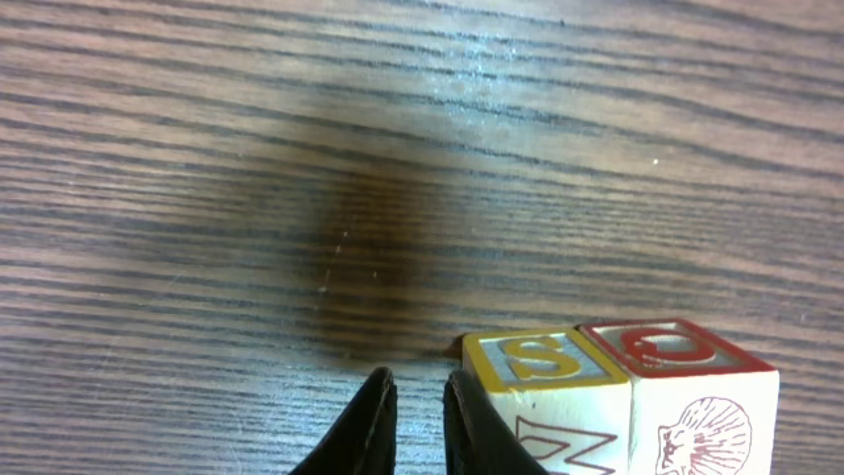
What move in the gripper's own frame would carry the fingertips to the small cube located at x=558, y=388?
a. right 27 millimeters / up 10 millimeters / back 9 millimeters b. left 27 millimeters / up 10 millimeters / back 9 millimeters
a. right 27 millimeters / up 10 millimeters / back 9 millimeters
